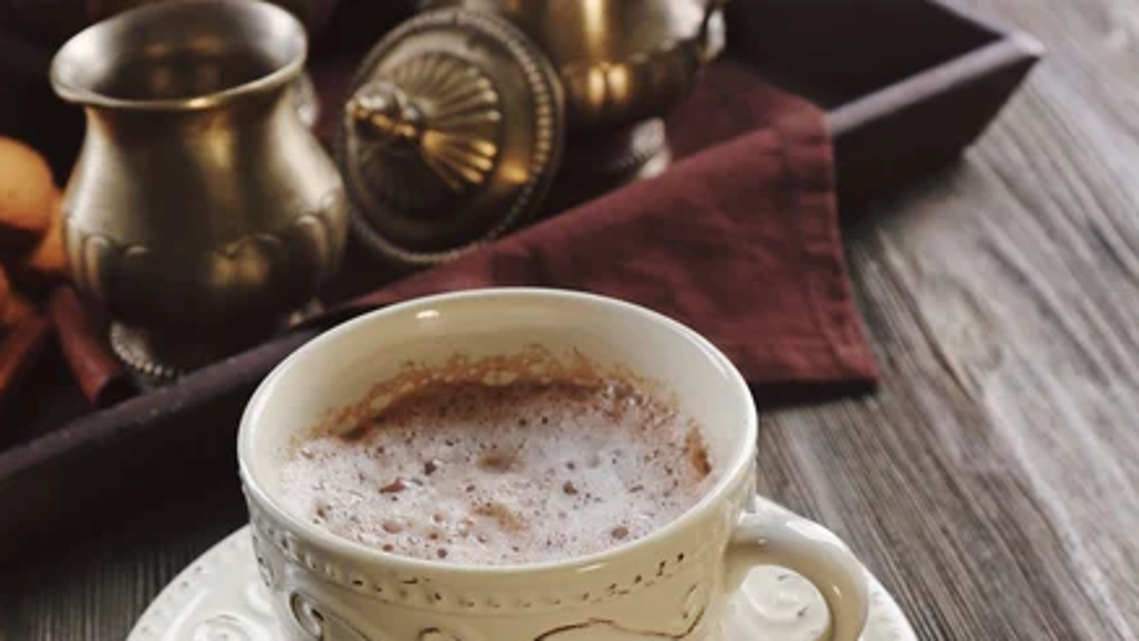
[request] What's nearer the camera in this picture, the dark red cloth napkin at (710, 246) or the white ceramic cup?
[reply] the white ceramic cup
[request] Find the real distance, not the image one, between the dark red cloth napkin at (710, 246) and the white ceramic cup at (530, 624).
[reply] 229 mm
